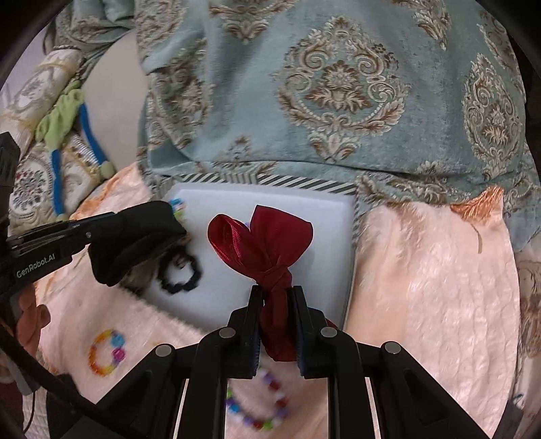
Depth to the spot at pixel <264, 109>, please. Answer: The depth is 30.4 cm.
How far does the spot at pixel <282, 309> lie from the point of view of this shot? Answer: Around 10.3 cm.
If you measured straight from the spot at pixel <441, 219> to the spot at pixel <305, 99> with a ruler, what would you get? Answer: My estimate is 27.1 cm.
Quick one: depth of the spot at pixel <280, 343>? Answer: Its depth is about 9.7 cm.
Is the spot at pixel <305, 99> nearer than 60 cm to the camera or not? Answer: yes
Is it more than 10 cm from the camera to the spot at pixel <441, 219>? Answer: yes
